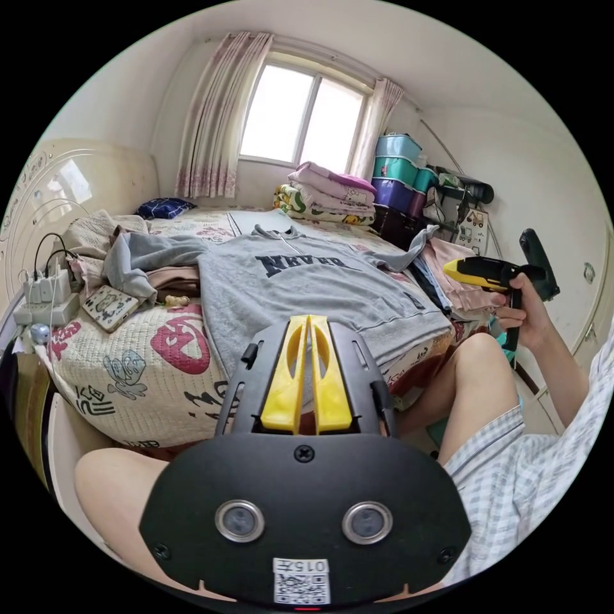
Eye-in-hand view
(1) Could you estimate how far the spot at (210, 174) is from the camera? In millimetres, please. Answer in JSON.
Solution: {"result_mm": 1513}
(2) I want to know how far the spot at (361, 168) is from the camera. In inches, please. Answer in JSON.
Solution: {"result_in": 79.5}
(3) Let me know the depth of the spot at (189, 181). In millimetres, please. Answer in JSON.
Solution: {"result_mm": 1469}
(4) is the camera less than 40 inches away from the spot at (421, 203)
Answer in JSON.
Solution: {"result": false}
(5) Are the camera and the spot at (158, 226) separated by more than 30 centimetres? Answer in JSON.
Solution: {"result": true}
